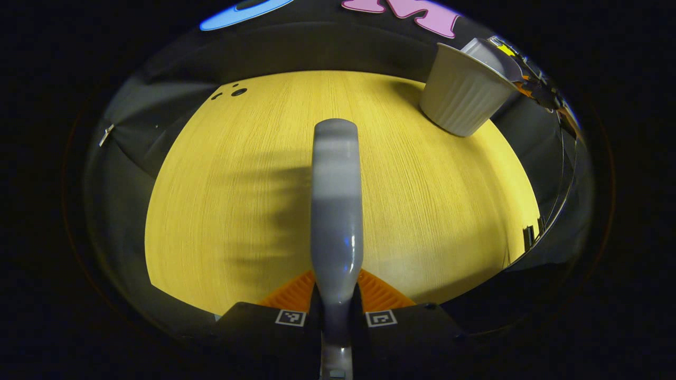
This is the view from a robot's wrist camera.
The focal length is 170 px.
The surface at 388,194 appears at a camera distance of 0.211 m.
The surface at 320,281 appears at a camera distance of 0.092 m.
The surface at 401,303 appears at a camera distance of 0.074 m.
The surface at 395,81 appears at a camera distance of 0.365 m.
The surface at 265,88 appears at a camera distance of 0.305 m.
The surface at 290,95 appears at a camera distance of 0.292 m.
